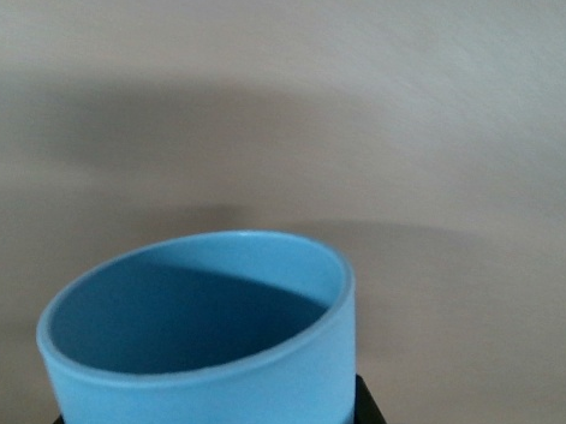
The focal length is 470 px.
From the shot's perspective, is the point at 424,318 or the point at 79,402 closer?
the point at 79,402

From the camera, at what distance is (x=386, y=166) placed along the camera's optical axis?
0.591 feet

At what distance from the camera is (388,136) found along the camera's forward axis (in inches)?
6.98

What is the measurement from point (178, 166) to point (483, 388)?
0.16 m

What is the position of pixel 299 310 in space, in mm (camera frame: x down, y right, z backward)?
(30, 5, -142)

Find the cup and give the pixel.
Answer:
(209, 392)

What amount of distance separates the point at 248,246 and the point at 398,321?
8.8 cm

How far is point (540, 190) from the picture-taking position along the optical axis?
0.593ft

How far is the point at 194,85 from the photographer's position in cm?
17.5

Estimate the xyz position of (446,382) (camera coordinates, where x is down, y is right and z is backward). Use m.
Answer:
(0.074, 0.071, -0.203)

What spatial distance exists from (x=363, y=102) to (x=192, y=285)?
9.1cm

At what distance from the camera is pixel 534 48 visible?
0.17 m

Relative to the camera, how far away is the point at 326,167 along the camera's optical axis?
0.594ft

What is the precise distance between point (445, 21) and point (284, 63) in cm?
5.8

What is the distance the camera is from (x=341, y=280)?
0.11 m

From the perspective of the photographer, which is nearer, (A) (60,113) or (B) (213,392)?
(B) (213,392)

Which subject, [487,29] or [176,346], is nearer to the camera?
[176,346]

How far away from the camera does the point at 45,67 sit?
17.4 centimetres
